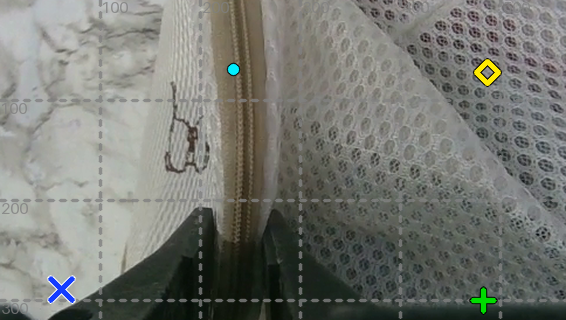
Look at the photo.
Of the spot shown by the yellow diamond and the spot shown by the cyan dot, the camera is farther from the spot shown by the yellow diamond.
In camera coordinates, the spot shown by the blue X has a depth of 324mm.
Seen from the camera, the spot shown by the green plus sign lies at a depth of 140mm.
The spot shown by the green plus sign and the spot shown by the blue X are 275mm apart.
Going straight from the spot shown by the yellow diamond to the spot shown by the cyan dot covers 84mm.
